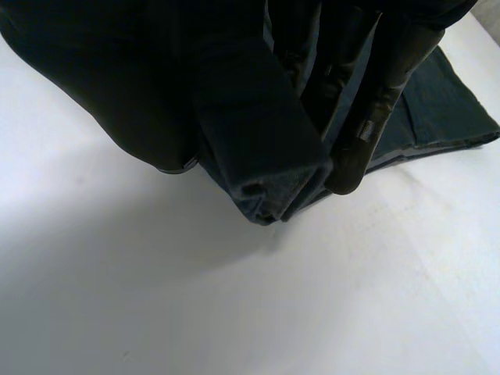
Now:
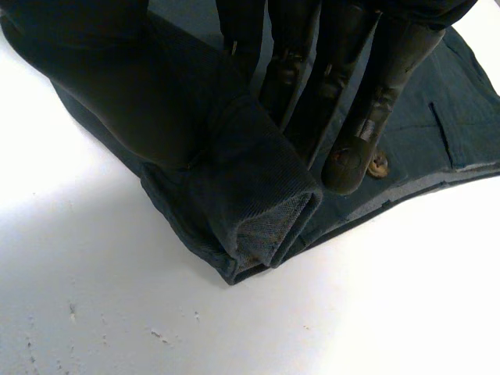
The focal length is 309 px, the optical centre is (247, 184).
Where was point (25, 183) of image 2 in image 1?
out of view
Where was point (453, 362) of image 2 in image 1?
out of view
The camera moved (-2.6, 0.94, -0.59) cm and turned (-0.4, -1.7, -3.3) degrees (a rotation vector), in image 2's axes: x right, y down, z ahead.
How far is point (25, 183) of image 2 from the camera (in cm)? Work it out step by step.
In image 1: out of view, so can't triangulate
Depth ≈ 12.2 cm
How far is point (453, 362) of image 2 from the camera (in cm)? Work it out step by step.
In image 1: out of view, so can't triangulate
Depth ≈ 16.9 cm
